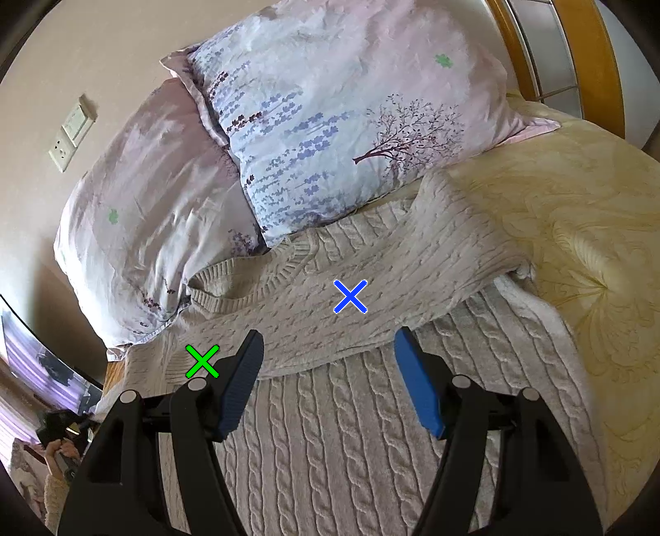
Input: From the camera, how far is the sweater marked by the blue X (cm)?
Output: 21.8 cm
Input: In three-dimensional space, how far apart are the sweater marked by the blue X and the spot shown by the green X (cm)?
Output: 19.3 cm
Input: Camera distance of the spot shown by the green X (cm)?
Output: 26.0 cm
